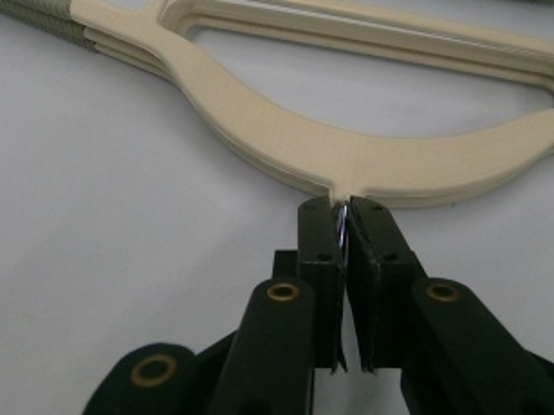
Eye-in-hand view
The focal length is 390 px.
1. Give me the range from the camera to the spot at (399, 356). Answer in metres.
0.073 m
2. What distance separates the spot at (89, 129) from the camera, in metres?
0.134 m
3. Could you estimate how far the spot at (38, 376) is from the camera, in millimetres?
101 mm
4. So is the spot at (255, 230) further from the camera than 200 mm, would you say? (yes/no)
no
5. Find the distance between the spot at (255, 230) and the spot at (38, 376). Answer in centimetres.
6.7 cm
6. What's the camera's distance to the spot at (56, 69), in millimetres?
146 mm
